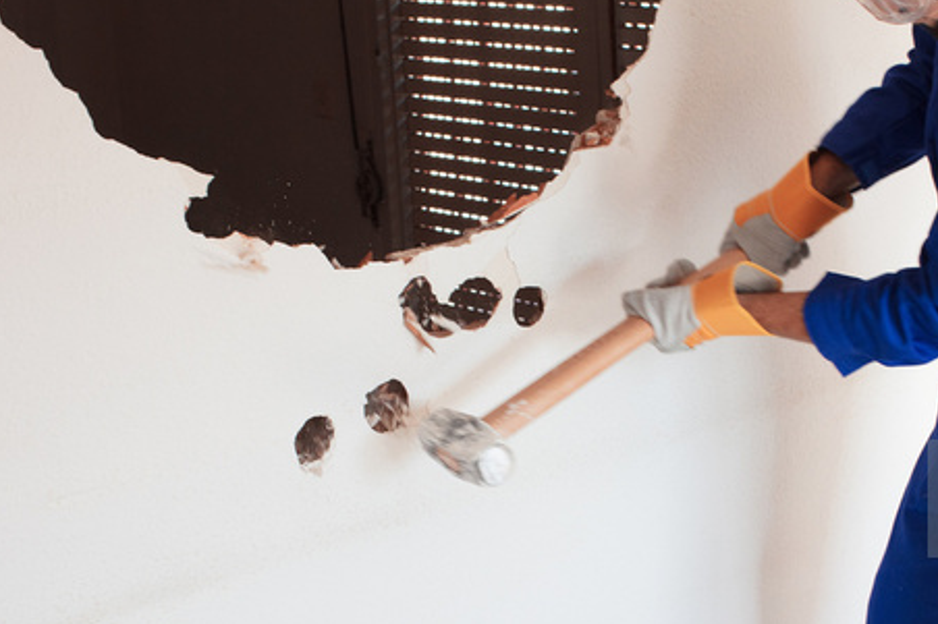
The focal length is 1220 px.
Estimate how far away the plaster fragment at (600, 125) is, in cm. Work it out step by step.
Edge pixels: (618, 103), (579, 150)
Physical size ≈ 8.0 cm
Size in the image = √((618 - 579)² + (150 - 103)²) = 61 px
Depth = focal length · physical size / size in the image = 1220 · 8.0 / 61 = 160.0 cm
